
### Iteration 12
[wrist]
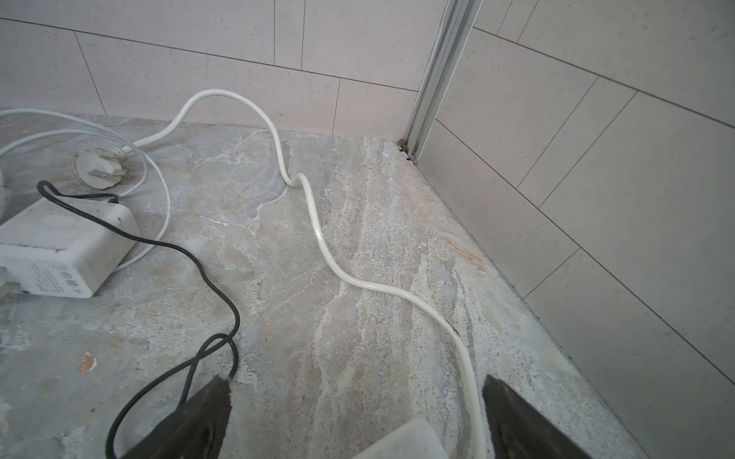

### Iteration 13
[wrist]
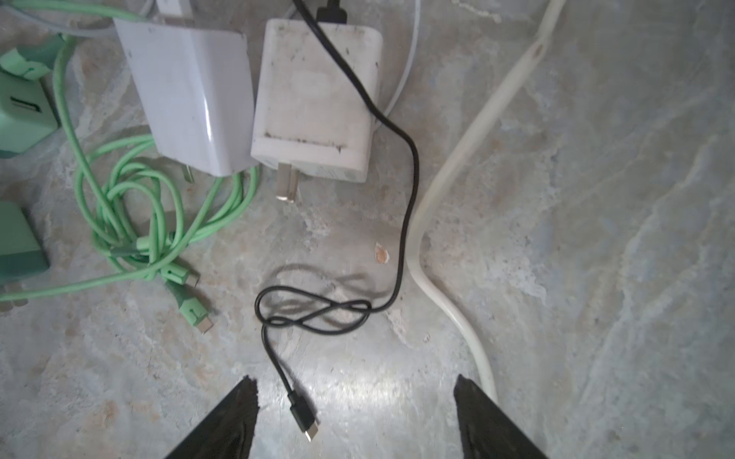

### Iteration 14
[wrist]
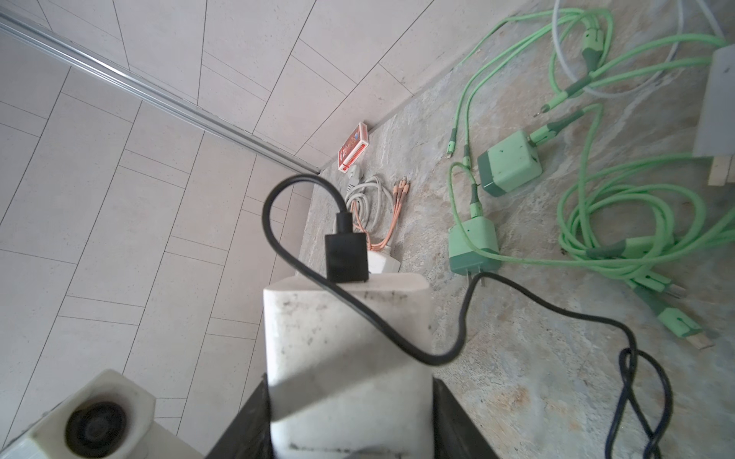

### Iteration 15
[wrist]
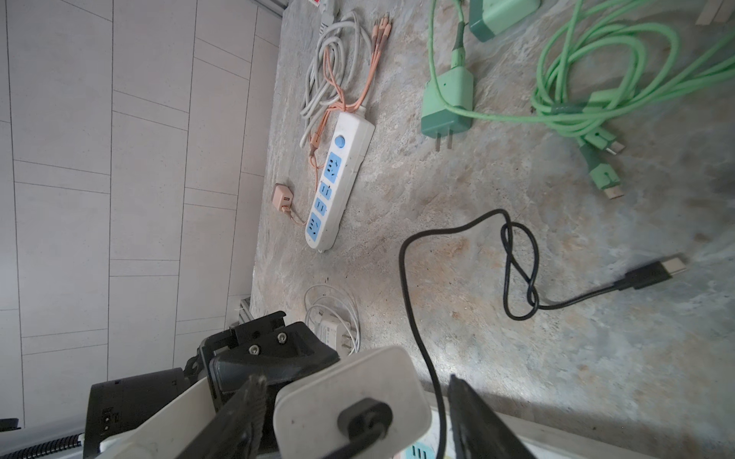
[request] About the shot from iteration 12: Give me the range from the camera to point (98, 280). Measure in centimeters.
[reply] 16.8
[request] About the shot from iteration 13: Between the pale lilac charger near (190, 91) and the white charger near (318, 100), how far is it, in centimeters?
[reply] 5.0
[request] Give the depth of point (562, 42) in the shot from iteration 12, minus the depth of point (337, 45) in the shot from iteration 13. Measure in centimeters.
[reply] 16.3
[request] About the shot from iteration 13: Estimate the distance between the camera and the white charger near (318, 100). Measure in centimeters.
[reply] 11.4
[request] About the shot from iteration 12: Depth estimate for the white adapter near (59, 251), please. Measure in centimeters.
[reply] 15.2
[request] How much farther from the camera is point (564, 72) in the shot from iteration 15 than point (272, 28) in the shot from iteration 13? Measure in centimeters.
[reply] 6.6
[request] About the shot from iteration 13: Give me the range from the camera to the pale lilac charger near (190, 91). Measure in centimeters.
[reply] 10.3
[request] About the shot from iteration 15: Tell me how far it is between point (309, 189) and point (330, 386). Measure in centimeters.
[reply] 41.8
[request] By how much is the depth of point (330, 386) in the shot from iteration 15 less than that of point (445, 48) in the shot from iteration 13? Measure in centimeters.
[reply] 4.4
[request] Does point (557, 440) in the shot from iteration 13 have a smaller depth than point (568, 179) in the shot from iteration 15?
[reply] yes
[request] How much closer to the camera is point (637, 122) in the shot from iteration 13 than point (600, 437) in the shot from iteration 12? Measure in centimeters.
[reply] 5.4
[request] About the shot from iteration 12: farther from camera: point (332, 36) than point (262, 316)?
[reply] yes
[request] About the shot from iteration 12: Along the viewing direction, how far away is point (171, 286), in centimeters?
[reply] 19.0
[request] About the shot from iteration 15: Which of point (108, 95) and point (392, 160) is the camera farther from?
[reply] point (108, 95)
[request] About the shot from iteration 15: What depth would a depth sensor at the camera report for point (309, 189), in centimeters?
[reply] 47.7
